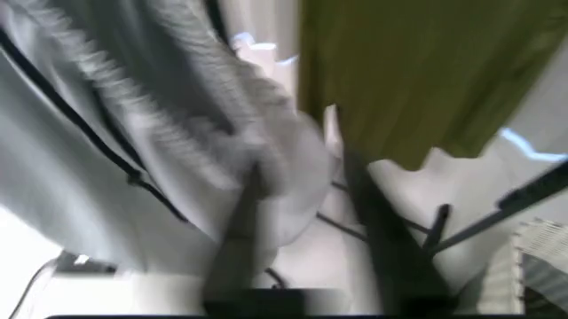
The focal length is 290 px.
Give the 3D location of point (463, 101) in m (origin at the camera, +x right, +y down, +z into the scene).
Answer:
(0.345, -0.109, 0.537)

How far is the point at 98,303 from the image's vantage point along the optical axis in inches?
38.87

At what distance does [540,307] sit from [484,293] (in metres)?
0.296

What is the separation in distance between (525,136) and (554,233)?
69.0cm

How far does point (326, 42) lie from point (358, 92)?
0.124 meters

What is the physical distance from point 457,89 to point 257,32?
1231 mm

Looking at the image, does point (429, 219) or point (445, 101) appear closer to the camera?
point (445, 101)

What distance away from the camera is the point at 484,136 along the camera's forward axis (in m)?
0.644

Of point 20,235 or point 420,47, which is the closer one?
point 420,47

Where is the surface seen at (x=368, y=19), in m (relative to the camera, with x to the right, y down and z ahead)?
(0.108, -0.174, 0.354)

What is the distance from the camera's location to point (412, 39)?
395 mm

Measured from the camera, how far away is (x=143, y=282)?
101.7 centimetres

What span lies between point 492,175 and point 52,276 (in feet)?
5.626

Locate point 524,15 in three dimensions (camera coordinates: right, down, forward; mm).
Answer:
(346, -205, 402)

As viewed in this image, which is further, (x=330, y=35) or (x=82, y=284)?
(x=82, y=284)

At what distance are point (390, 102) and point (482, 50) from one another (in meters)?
0.153

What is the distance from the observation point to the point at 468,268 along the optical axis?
0.963 m

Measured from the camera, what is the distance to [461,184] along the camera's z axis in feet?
3.642

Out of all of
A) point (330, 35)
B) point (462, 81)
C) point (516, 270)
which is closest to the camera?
point (330, 35)

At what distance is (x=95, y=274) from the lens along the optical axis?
1.016m

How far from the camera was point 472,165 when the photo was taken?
1.147 meters

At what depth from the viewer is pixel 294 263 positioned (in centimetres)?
102.8

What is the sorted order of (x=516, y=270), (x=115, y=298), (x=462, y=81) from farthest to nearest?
(x=115, y=298)
(x=516, y=270)
(x=462, y=81)
